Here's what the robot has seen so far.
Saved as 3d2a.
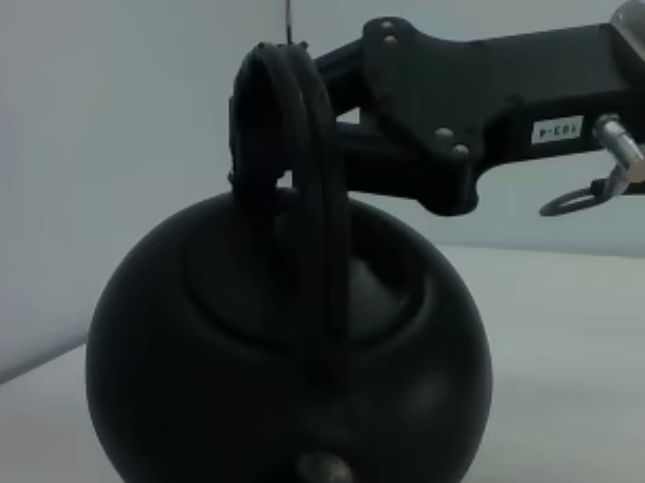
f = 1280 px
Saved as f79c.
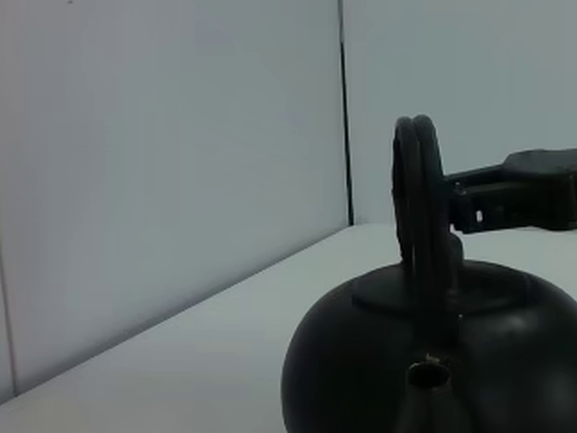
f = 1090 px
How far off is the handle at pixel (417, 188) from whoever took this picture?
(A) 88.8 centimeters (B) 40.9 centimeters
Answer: B
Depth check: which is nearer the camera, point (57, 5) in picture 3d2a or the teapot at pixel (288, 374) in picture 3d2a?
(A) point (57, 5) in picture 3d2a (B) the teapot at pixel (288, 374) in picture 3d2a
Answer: B
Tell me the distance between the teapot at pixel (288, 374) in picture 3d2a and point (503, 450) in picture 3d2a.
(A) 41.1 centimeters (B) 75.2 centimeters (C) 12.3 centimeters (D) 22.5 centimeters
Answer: D
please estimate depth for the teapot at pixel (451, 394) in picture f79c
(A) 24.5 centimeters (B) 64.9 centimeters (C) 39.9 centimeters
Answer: C
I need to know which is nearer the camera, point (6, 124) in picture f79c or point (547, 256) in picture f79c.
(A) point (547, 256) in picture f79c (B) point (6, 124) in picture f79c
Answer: B
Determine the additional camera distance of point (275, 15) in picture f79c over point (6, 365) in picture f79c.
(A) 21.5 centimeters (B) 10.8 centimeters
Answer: A
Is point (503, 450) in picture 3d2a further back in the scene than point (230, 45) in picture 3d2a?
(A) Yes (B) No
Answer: B
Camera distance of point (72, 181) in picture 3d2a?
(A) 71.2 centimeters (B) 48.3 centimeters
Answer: A
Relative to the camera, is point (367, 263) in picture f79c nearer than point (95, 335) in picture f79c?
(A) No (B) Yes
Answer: A
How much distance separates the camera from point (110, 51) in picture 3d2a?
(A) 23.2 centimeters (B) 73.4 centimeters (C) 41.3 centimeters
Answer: B
